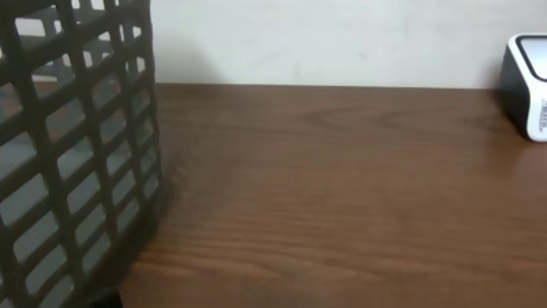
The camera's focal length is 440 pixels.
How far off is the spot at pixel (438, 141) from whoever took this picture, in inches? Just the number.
18.7
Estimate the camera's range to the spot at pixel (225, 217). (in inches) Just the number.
15.5
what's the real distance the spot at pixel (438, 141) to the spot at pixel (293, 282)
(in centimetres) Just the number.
25.1
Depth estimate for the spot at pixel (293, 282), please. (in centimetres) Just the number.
32.4
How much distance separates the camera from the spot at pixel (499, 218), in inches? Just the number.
14.2
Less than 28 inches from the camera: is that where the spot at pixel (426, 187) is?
Yes.
